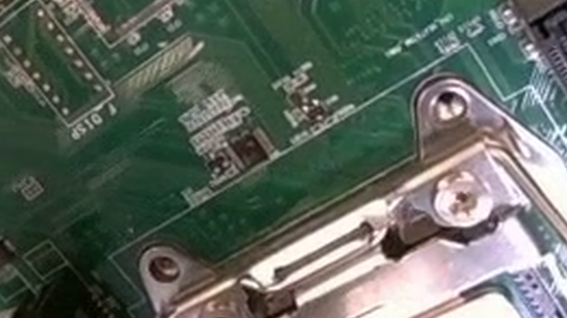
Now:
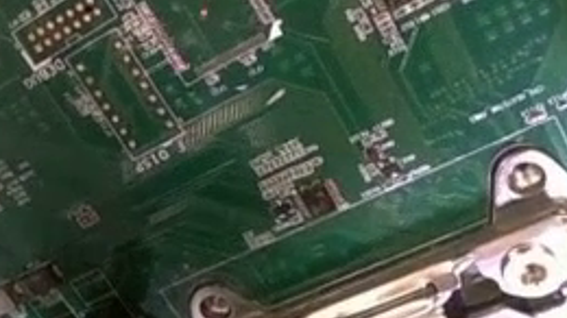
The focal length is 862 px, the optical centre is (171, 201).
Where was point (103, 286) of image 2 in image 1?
[56, 258]
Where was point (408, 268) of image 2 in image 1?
[344, 211]
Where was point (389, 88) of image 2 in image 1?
[304, 30]
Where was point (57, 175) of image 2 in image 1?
out of view
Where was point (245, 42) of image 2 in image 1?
out of view
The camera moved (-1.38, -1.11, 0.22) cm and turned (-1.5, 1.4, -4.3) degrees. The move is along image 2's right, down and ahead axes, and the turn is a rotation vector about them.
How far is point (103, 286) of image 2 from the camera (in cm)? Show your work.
Match in image 1: (56, 258)
Lens distortion: small
Corrected for the turn = (56, 258) rotated by (1.5, -1.4, 4.3) degrees = (32, 226)
Disparity in x = 32 − 103 = -71 px
Pixels from centre = 32 − 171 = -139 px
Depth = (focal length × move right − pixels from centre × move ahead) / disparity = (862 × (-1.38) − (-139) × 0.22) / (-71) = (-1189.56 − (-30.58)) / (-71) = -1158.98 / (-71) = 16.3 cm
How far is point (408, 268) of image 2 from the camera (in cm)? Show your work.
Match in image 1: (344, 211)
Lens distortion: small
Corrected for the turn = (344, 211) rotated by (1.5, -1.4, 4.3) degrees = (322, 201)
Disparity in x = 322 − 408 = -86 px
Pixels from centre = 322 − 171 = 151 px
Depth = (focal length × move right − pixels from centre × move ahead) / disparity = (862 × (-1.38) − 151 × 0.22) / (-86) = (-1189.56 − 33.22) / (-86) = -1222.78 / (-86) = 14.2 cm
